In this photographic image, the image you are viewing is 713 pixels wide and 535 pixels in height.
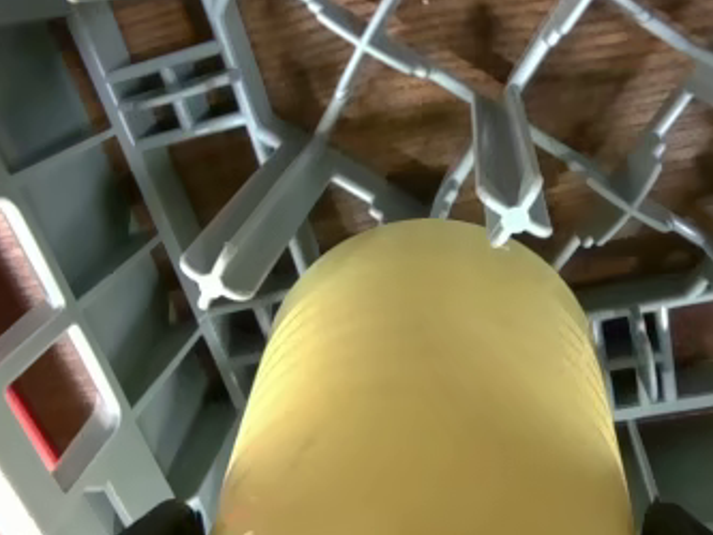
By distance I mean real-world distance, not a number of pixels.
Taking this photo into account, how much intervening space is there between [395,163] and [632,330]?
0.08 meters

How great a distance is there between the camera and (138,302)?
198mm

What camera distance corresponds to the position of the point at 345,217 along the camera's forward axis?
0.672ft

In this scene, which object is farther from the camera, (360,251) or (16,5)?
(16,5)

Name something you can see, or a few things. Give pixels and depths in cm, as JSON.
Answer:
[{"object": "pegs", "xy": [499, 176], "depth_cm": 11.2}]

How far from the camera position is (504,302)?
0.10 metres

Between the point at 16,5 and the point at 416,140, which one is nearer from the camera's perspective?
the point at 16,5

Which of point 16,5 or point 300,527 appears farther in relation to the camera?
point 16,5

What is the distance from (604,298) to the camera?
0.647 feet

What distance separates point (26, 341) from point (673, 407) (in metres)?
0.17

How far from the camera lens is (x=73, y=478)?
15.6 centimetres

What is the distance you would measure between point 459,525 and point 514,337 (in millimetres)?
32

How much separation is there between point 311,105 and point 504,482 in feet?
0.46

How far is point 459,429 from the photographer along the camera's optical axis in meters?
0.08

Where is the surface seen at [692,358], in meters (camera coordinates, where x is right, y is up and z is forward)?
(0.106, -0.029, 0.210)

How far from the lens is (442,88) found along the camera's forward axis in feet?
0.61

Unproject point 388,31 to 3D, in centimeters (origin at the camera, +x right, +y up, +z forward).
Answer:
(0.9, 6.2, 18.3)

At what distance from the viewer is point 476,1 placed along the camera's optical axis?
17.7 centimetres
